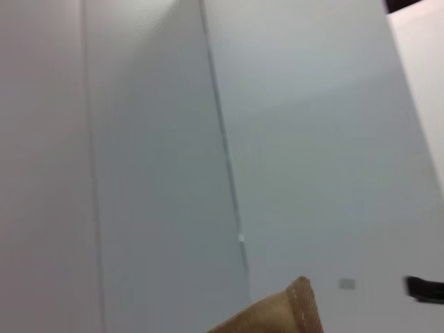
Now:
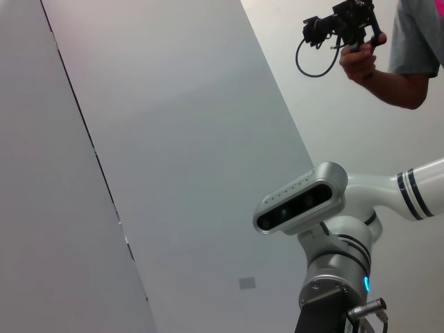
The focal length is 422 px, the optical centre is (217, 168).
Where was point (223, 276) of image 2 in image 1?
[324, 272]
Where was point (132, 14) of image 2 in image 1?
[279, 18]
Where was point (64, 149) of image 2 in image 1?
[201, 130]
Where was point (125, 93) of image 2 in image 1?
[260, 88]
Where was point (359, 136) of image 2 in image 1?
out of view
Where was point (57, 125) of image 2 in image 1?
[199, 109]
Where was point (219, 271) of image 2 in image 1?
[321, 267]
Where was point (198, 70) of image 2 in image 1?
[332, 73]
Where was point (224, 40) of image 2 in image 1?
[363, 46]
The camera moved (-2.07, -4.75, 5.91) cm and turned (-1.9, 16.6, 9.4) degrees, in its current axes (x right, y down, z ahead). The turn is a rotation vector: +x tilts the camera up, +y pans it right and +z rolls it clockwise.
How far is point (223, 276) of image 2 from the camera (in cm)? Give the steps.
In image 1: (324, 272)
Lens distortion: small
Without the rotation = (324, 272) rotated by (1.9, -16.6, -9.4) degrees = (213, 246)
Disparity in y = 246 - 276 = -30 px
Pixels from centre = 246 - 168 = 78 px
Depth = (focal length * move down - pixels from centre * move ahead) / disparity = (422 * (-4.75) - 78 * 5.91) / (-30) = (-2004.5 - 460.98) / (-30) = -2465.48 / (-30) = 82.2 cm
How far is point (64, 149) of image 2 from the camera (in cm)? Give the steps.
In image 1: (201, 130)
Lens distortion: small
Without the rotation = (201, 130) rotated by (1.9, -16.6, -9.4) degrees = (66, 127)
Disparity in y = 127 - 149 = -22 px
Pixels from centre = 127 - 168 = -41 px
Depth = (focal length * move down - pixels from centre * move ahead) / disparity = (422 * (-4.75) - (-41) * 5.91) / (-22) = (-2004.5 - (-242.31)) / (-22) = -1762.19 / (-22) = 80.1 cm
